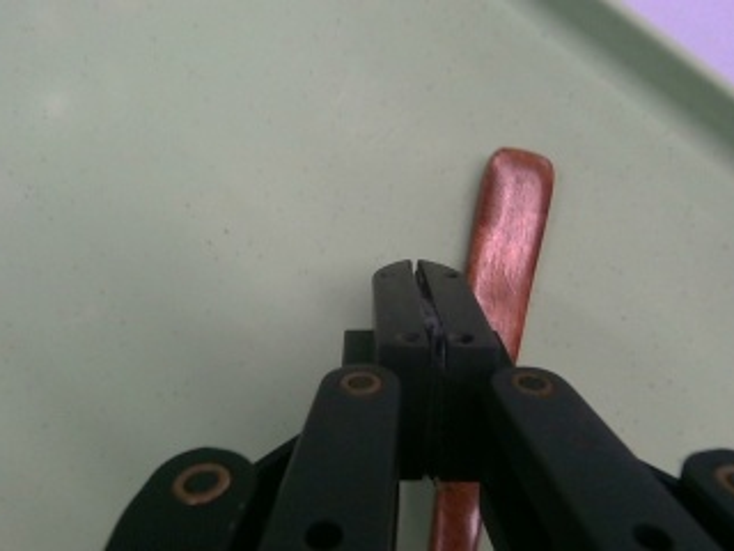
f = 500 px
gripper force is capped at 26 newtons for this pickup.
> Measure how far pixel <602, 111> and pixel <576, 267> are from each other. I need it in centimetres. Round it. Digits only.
4
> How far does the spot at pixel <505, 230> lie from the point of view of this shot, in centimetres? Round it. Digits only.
12
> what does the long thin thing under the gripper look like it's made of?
shiny copper-coloured metal
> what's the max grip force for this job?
26 newtons
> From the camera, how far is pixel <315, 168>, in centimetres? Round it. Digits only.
12
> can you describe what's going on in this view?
a black gripper with its fingers closed is over a pale greenish surface. a long, shiny copper-coloured piece with a rounded end lies partly hidden beneath it. there's a bit of purple in the top right corner.
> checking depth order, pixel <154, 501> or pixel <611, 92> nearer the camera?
pixel <154, 501>
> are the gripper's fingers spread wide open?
no, the fingers are closed together.
